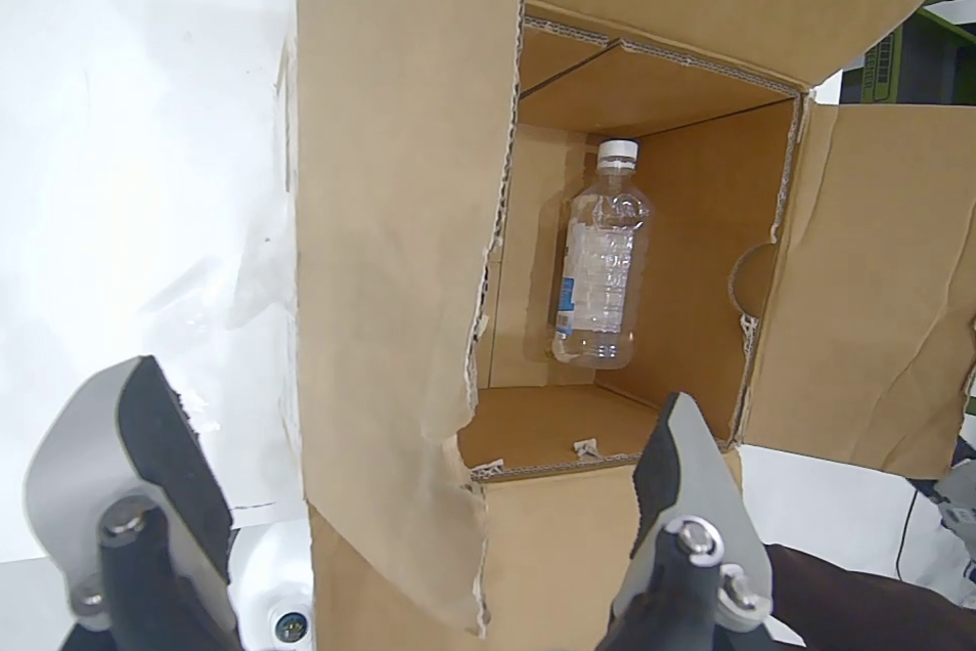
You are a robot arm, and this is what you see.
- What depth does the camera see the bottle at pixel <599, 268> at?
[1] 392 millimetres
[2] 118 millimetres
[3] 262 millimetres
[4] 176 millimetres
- 1
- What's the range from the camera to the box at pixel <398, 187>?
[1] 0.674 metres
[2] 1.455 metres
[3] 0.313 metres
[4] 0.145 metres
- 4
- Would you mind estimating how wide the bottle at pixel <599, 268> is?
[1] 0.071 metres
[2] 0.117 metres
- 1
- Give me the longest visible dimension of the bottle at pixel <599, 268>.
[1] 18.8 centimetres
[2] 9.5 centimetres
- 1
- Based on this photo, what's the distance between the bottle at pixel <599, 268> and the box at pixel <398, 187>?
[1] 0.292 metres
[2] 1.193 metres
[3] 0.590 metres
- 1
